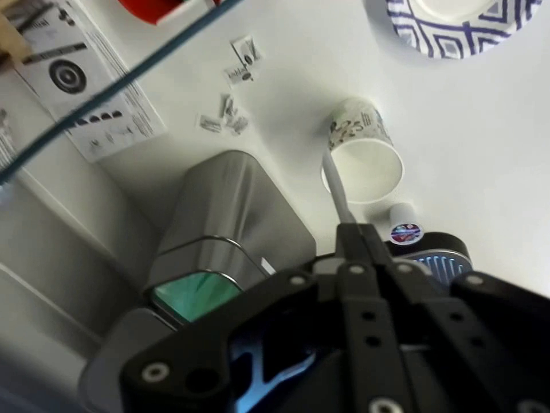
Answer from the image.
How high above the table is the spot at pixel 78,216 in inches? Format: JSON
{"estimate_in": 3.2}

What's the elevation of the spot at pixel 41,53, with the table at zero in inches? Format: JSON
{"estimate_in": 0.0}

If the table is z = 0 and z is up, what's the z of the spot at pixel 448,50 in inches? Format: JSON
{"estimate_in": 1.4}

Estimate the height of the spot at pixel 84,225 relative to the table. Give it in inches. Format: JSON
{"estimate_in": 3.3}

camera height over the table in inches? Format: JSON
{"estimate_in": 19.0}

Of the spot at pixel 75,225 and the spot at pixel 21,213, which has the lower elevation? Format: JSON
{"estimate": "spot at pixel 75,225"}

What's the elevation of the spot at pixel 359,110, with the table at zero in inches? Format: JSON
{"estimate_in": 1.5}

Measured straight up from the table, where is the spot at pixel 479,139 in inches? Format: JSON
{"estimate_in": 0.0}

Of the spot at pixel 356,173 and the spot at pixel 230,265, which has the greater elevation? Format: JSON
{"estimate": "spot at pixel 230,265"}

